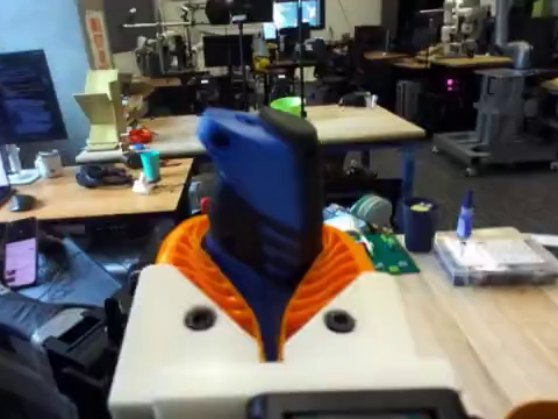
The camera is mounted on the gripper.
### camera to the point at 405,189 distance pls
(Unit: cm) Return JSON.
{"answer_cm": 232.2}

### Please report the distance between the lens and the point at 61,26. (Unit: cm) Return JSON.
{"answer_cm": 236.6}

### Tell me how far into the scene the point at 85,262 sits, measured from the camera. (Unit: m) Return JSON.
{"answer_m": 0.879}

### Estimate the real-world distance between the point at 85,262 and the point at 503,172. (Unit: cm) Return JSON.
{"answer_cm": 351.0}

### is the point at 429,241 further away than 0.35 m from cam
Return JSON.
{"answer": true}

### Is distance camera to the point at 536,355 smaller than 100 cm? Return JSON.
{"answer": true}

